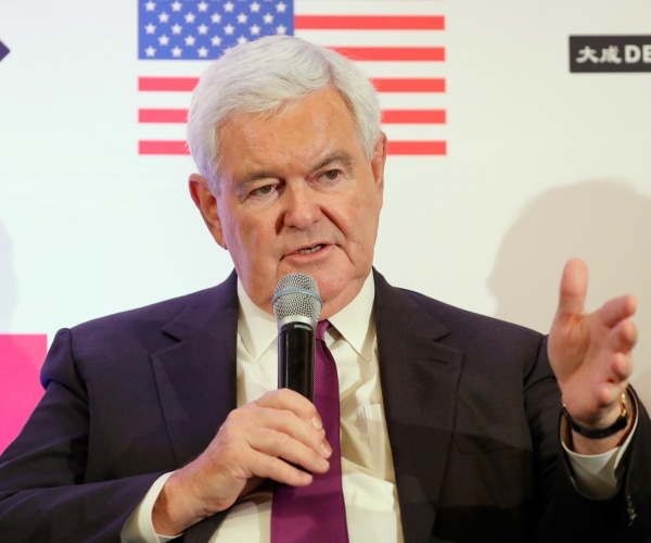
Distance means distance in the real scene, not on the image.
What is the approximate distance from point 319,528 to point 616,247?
2137 millimetres

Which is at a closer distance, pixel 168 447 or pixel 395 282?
pixel 168 447

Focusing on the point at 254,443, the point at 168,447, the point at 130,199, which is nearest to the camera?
the point at 254,443

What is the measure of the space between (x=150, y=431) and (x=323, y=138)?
0.83 m

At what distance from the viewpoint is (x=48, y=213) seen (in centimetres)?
602

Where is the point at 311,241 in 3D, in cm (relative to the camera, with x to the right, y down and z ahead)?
(-3, -7, 471)

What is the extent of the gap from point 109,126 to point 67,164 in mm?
175

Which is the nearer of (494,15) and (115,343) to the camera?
(115,343)

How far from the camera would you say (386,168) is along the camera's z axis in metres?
6.07

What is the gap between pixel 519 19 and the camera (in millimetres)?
6133

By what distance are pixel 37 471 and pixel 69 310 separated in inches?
53.3

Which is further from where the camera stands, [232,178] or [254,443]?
[232,178]

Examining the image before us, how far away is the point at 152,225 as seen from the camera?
19.8 feet

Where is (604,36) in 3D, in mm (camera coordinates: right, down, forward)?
(880, -740, 6121)

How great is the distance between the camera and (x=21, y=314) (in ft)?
19.6

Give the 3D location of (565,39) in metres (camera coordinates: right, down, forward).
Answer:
(0.76, -0.73, 6.11)

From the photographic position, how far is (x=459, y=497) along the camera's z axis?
4.48m

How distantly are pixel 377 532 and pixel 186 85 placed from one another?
86.3 inches

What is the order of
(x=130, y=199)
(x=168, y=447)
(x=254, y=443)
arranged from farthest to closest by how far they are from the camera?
(x=130, y=199), (x=168, y=447), (x=254, y=443)

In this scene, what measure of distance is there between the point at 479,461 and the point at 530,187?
1.64 meters

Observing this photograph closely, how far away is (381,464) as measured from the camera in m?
4.63

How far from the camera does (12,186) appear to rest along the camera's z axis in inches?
237

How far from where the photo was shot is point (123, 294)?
236 inches
